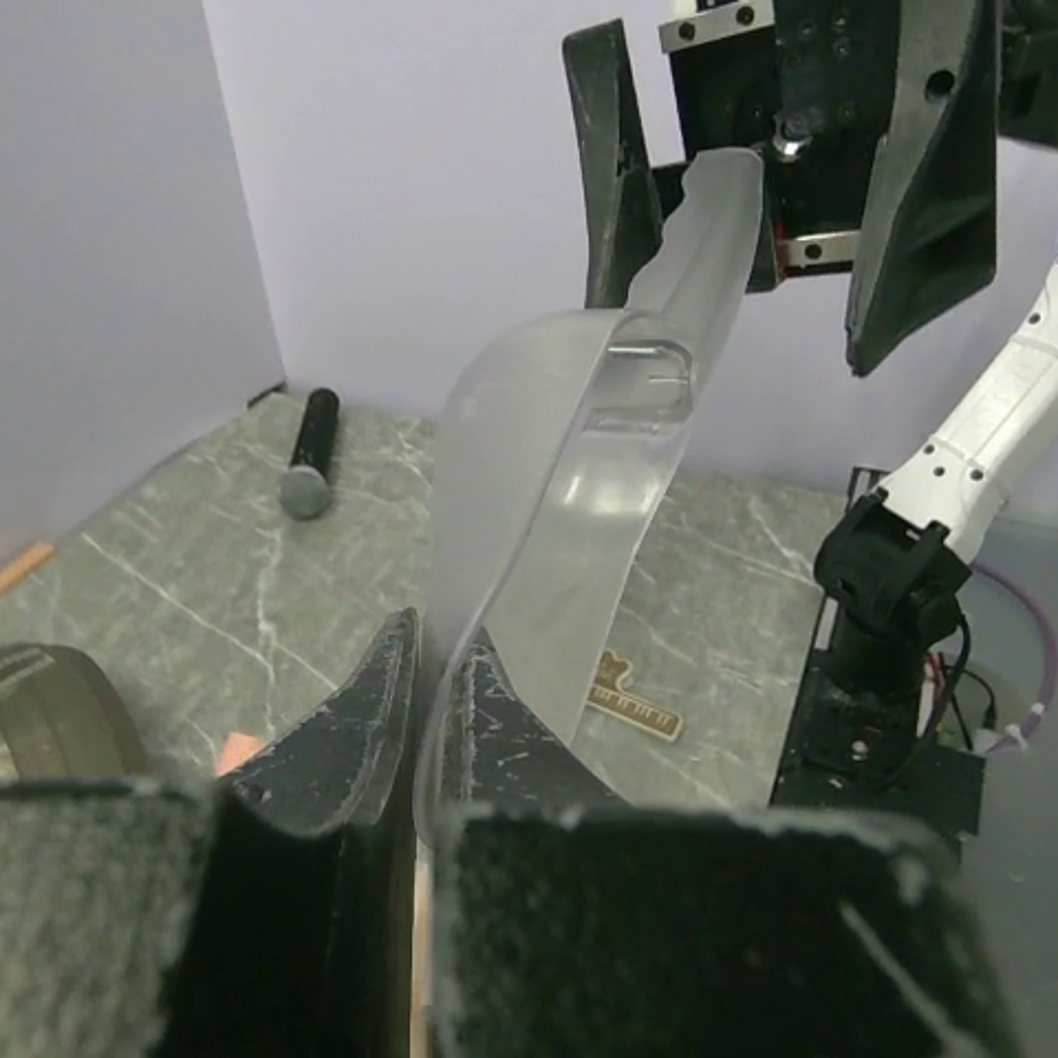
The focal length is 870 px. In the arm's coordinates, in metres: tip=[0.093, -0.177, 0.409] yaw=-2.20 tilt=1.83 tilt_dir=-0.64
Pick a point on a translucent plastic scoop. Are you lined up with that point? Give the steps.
Translucent plastic scoop: at (563, 430)
Spot straight below the gripper: (445, 637)
Gap right in the picture ≈ 0.023 m
Gap up in the picture ≈ 0.016 m
Picture right, in the arm's axes = (cos(yaw), sin(yaw)) = (cos(-2.20), sin(-2.20)) = (-0.589, -0.808)
Picture up, in the arm's axes = (-sin(yaw), cos(yaw)) = (0.808, -0.589)
Move = gap right · picture right + gap up · picture up = 0.023 · (-0.589, -0.808) + 0.016 · (0.808, -0.589) = (-0.001, -0.028) m
Target = tip + move = (0.093, -0.177) + (-0.001, -0.028) = (0.092, -0.205) m
Length of the move = √((-0.001)² + (-0.028)²) = 0.028 m
Lined up (within 0.02 m)? 0.028 ≥ 0.02, so no
